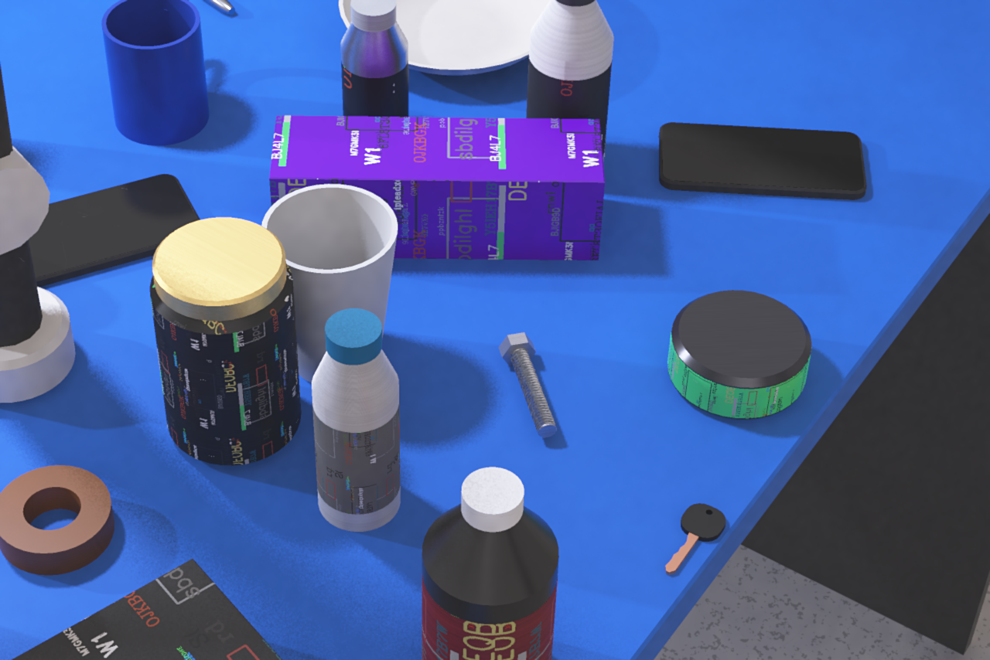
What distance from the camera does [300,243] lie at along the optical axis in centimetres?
119.3

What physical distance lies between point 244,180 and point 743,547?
1.109 m

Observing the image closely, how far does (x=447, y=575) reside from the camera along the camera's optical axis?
96.0 cm

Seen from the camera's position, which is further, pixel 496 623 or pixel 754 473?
pixel 754 473

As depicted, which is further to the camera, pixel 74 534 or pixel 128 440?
pixel 128 440

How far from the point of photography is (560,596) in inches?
42.95

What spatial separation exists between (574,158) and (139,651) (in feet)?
1.464

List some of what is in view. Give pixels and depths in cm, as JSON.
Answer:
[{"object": "bottle", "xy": [489, 576], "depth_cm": 95.3}]

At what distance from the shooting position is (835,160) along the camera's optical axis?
1.360 m

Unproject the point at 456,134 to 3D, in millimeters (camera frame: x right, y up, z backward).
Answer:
(-25, 126, -1275)

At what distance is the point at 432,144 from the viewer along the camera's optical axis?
1.268 meters

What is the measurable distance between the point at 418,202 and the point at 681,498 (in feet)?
0.859

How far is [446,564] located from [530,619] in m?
0.051

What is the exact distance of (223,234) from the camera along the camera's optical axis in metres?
1.102

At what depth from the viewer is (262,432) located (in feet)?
3.727

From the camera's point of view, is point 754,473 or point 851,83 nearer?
point 754,473

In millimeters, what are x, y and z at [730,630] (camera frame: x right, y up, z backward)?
(262, -334, -2202)

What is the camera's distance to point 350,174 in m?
1.244
